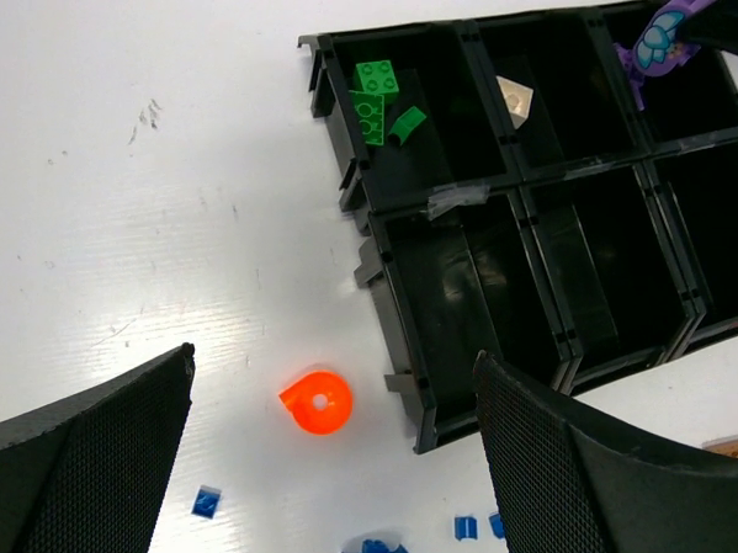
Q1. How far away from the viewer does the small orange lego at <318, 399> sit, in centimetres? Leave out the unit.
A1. 37.0

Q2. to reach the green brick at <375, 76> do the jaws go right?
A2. Yes.

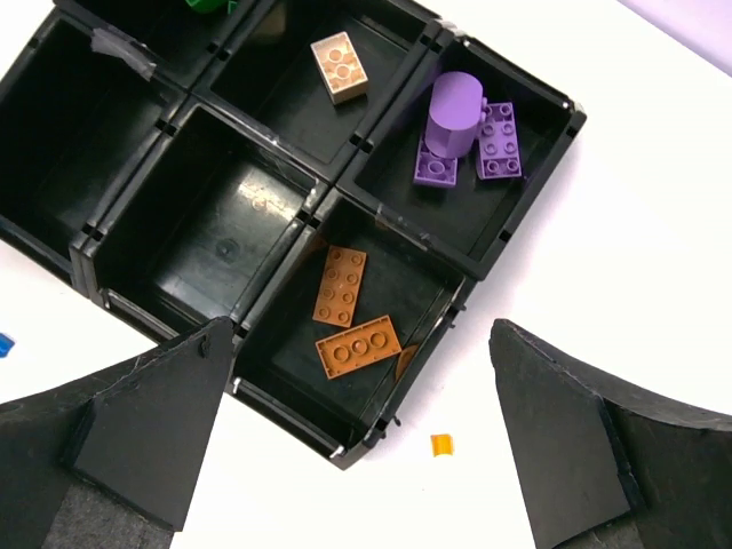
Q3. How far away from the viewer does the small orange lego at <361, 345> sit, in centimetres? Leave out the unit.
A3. 37.0

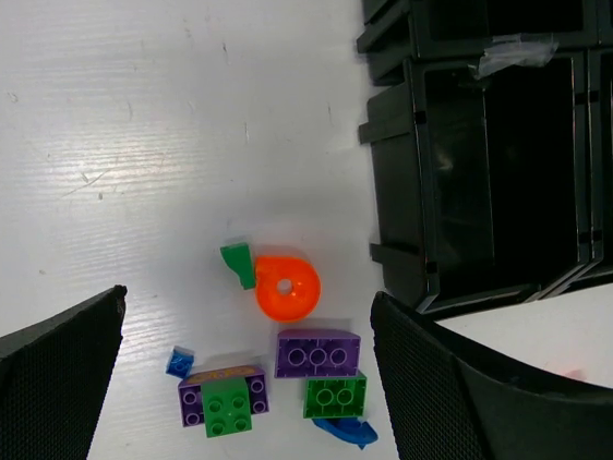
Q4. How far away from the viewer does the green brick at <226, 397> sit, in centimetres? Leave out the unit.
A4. 28.4

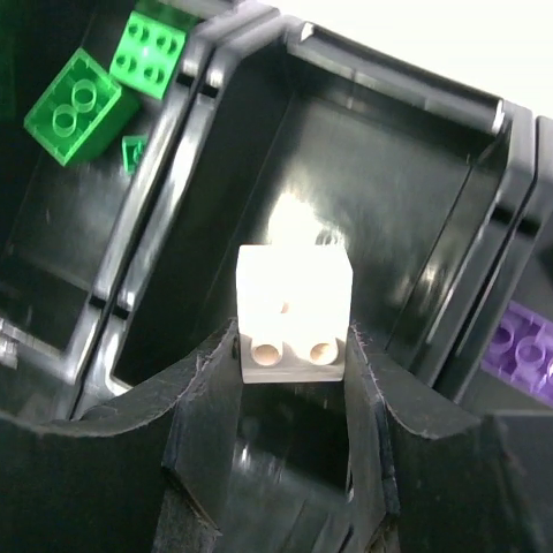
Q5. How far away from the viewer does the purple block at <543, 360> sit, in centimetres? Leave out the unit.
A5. 20.3

